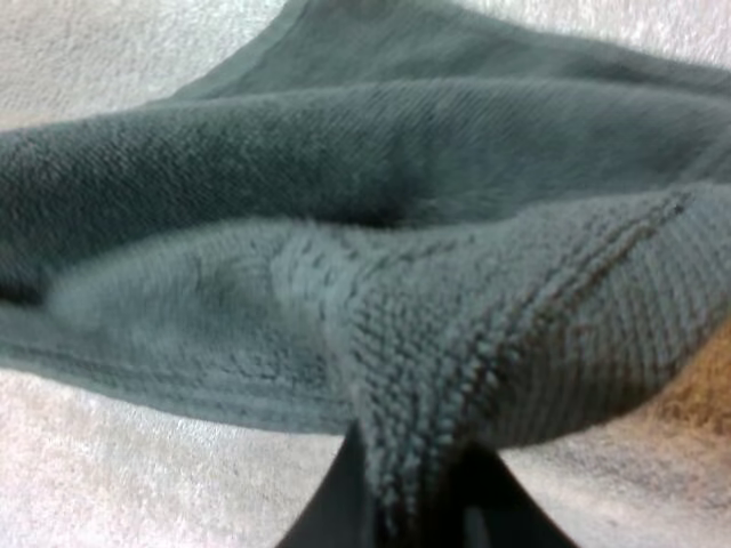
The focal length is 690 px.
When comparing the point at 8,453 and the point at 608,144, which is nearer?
the point at 608,144

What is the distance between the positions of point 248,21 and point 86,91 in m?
0.110

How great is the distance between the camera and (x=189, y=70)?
36.4 centimetres

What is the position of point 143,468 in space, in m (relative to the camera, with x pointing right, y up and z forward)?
(-0.120, -0.096, 0.364)

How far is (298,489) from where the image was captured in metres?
0.336

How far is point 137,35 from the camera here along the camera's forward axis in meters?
0.377

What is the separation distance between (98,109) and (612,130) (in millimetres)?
292

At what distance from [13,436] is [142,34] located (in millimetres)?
234

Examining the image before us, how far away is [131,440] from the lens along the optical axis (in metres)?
0.367

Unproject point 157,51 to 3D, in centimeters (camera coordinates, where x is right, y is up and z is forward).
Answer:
(-11.5, 12.3, 37.1)

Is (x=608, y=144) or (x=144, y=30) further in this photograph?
(x=144, y=30)

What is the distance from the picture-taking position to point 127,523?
36.6 centimetres

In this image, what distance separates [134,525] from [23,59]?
10.66 inches

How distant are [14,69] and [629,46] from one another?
340 millimetres

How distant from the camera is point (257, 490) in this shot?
34.3 centimetres

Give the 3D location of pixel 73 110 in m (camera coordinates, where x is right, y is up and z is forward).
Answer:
(-0.166, 0.097, 0.389)

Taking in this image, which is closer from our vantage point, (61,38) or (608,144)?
(608,144)

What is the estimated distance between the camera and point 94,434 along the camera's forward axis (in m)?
0.375

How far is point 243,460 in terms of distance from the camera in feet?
1.134

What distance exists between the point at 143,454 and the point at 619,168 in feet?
0.923

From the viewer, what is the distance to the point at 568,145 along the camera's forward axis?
194 millimetres
